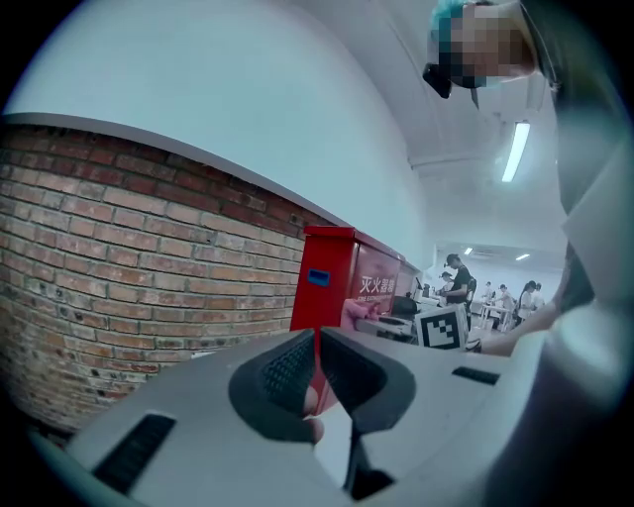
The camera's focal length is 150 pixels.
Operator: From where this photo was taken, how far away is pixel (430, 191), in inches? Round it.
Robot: 103
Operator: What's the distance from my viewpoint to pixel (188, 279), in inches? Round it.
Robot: 17
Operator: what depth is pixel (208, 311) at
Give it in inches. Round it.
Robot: 19
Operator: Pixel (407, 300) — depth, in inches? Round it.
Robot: 55
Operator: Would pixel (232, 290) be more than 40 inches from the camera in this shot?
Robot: No.
